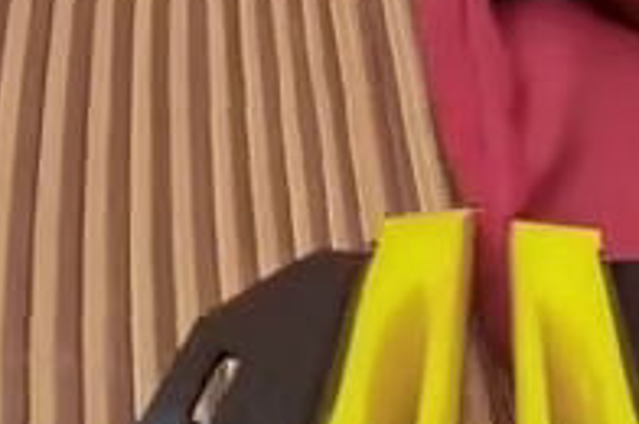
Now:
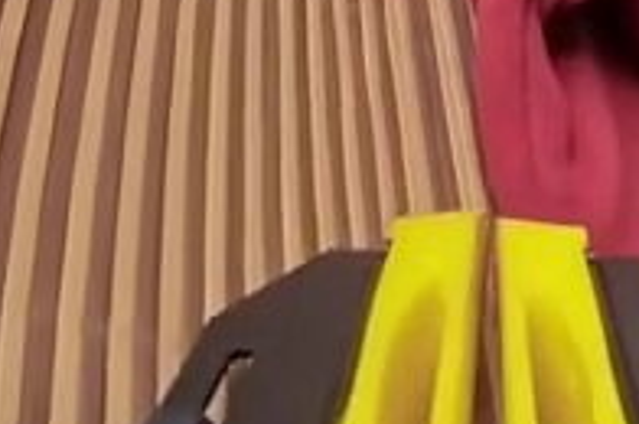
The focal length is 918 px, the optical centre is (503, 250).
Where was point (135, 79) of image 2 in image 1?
[48, 91]
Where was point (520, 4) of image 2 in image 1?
out of view
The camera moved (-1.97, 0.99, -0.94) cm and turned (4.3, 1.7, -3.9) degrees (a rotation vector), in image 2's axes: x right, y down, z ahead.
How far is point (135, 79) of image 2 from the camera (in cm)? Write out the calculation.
Same point in image 1: (48, 91)
Lens distortion: too large to triangulate
Estimated depth ~ 18.7 cm
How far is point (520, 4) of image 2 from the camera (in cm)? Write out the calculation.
Same point in image 1: out of view, so can't triangulate
Estimated depth ~ 28.8 cm
